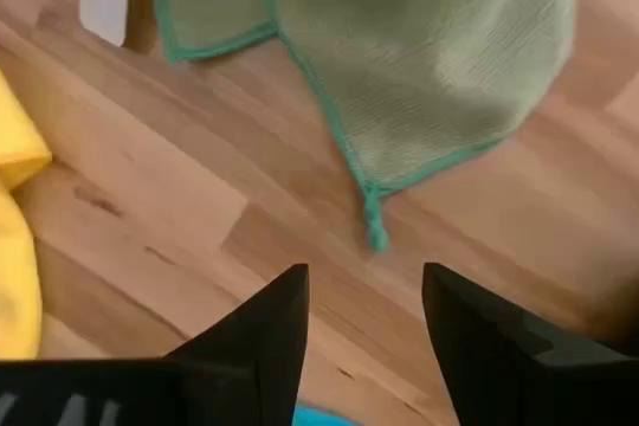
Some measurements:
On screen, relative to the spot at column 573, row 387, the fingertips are higher.
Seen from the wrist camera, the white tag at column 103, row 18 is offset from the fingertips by 0.129 m to the left.
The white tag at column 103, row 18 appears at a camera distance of 0.194 m.
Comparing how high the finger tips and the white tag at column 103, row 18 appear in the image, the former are lower.
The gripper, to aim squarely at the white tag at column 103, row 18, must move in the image up.
